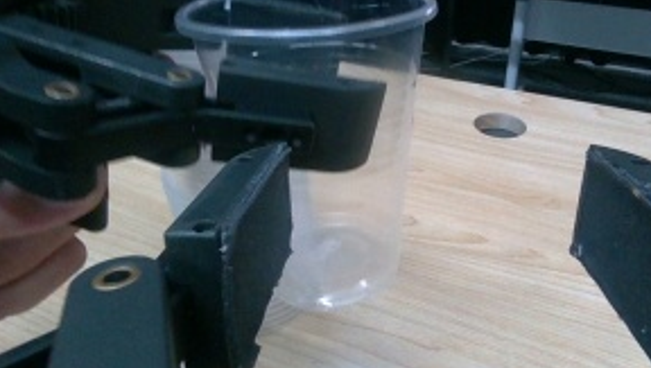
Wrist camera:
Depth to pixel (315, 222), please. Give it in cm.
15.2 cm
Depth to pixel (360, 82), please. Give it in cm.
11.5 cm
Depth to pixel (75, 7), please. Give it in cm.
14.5 cm
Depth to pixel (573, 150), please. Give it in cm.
41.0 cm
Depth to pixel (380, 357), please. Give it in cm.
26.2 cm
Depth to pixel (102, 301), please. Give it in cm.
6.9 cm
